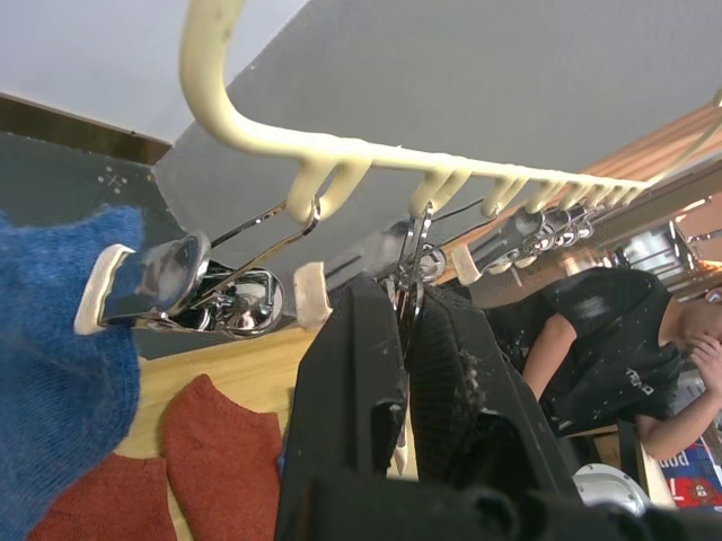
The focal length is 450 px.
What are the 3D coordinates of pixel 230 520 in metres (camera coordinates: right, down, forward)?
(-0.081, 0.156, 0.275)

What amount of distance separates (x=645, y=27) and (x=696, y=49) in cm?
7.2

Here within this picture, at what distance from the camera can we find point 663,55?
60.2cm

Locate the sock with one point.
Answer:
(56, 373)

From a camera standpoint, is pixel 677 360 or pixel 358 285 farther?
pixel 677 360

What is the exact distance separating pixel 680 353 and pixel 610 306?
213 mm

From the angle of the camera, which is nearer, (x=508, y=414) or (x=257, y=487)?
(x=508, y=414)

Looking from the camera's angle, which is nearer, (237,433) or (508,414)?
(508,414)

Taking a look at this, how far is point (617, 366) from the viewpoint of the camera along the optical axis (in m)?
1.154

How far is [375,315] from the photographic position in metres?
0.078

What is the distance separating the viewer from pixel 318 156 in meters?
0.090

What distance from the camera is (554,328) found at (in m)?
1.169

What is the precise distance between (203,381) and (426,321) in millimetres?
283

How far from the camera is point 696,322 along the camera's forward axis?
104.8cm

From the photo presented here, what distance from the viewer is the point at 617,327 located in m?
1.130

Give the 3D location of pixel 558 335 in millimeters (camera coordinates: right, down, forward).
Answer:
(526, 170, 1163)

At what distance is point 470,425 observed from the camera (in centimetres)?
6.2

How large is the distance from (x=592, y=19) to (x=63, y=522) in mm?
812
